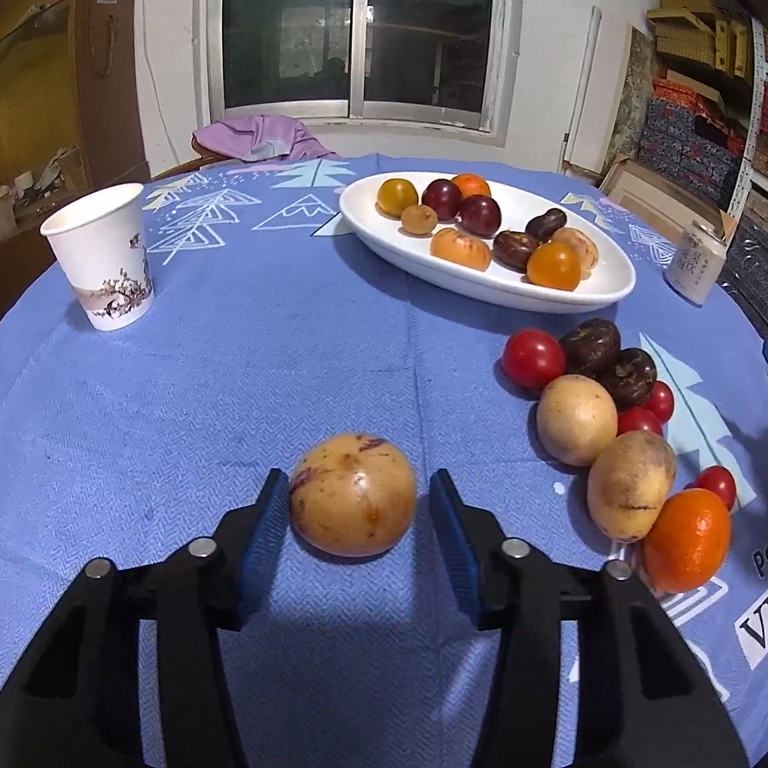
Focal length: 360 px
width (the lone speckled yellow fruit) - 39mm
far object the white plate vs the lone speckled yellow fruit - The white plate
